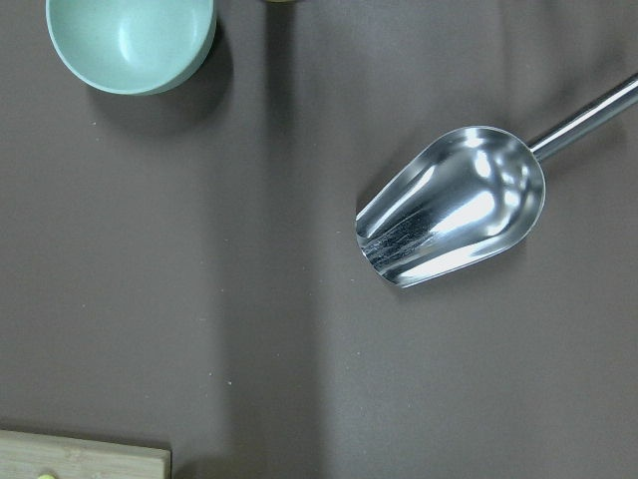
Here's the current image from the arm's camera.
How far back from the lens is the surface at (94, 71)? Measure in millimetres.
371 millimetres
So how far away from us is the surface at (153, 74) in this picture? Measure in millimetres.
397 millimetres
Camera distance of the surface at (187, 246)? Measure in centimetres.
41.0 centimetres
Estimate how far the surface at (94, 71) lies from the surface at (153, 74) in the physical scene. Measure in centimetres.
4.7 centimetres
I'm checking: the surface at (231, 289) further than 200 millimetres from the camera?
yes
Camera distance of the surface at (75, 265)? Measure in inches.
16.7 inches
